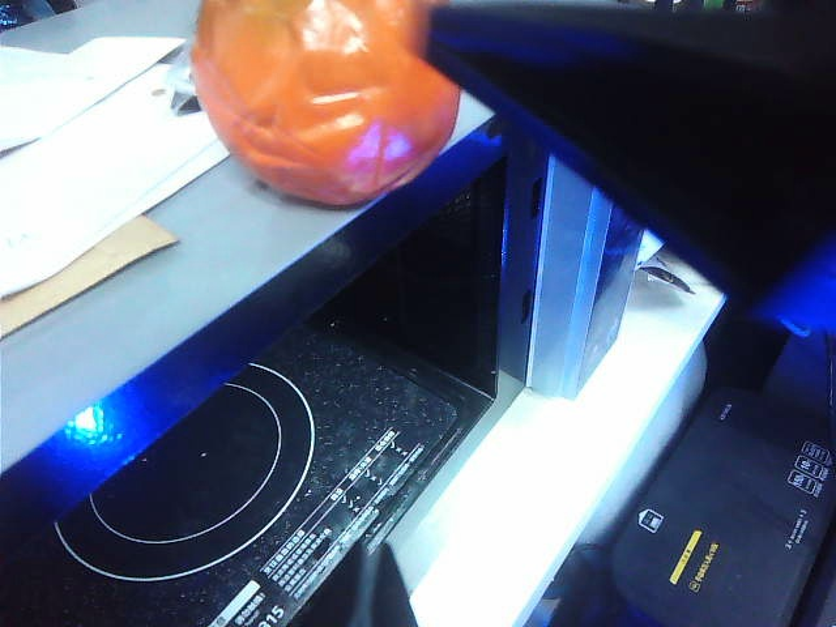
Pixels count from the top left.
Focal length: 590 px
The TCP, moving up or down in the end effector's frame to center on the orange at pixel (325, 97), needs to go 5.4 centimeters up.
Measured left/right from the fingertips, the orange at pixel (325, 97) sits 1.8 centimeters to the left.
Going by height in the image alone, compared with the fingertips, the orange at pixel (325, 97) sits higher.
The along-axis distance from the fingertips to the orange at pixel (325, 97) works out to 9.4 centimeters.
